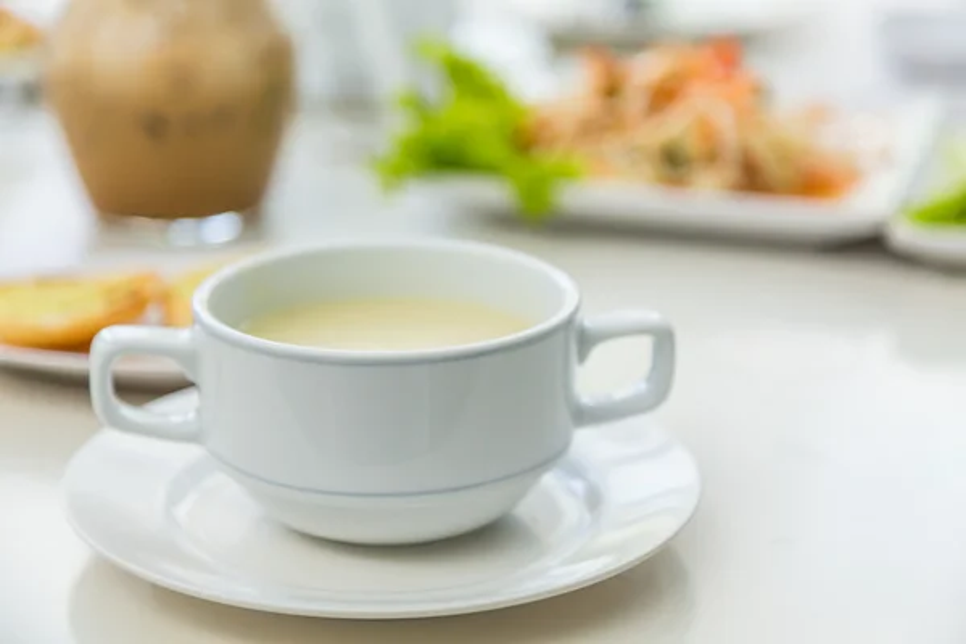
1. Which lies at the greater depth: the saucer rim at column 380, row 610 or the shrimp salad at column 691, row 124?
the shrimp salad
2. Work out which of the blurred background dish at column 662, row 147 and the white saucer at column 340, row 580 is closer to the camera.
the white saucer
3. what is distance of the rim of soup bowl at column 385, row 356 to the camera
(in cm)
59.8 cm
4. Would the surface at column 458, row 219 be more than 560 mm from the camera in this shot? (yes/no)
yes
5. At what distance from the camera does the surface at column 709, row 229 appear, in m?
0.955 m
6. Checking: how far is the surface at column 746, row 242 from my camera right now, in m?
0.959 m
